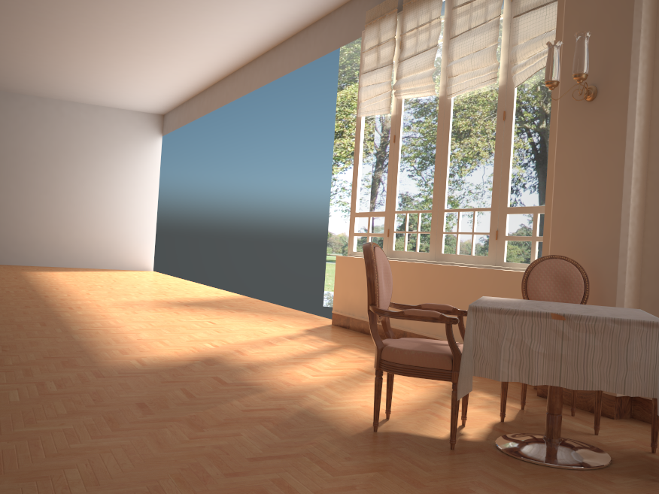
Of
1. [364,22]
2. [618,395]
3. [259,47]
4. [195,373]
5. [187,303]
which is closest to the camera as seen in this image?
[618,395]

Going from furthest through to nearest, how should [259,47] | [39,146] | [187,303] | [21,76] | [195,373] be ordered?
[39,146] > [21,76] > [259,47] > [187,303] > [195,373]

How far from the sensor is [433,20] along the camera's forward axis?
21.3 ft

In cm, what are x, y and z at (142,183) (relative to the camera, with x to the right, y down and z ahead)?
(-472, -160, 1676)

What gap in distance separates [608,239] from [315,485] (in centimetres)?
246

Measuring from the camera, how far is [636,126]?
3920mm

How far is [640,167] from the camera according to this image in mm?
3944

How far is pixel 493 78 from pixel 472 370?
349 centimetres

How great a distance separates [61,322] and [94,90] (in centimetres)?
954

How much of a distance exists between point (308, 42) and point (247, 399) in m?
6.74

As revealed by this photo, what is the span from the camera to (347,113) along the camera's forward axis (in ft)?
45.8

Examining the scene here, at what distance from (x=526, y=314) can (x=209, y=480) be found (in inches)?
56.9

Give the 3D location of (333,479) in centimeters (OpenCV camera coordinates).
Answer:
(2, 89, 257)

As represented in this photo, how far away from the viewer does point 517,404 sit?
414cm

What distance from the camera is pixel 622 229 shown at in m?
3.93

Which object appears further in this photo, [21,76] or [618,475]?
[21,76]

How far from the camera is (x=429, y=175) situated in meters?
6.49

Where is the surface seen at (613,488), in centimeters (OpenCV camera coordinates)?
(113, 96, 269)

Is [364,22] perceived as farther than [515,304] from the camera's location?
Yes

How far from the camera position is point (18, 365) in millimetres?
4272

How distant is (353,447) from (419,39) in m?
4.84

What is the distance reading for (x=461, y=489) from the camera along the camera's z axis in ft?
8.40

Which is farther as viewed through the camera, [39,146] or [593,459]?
[39,146]
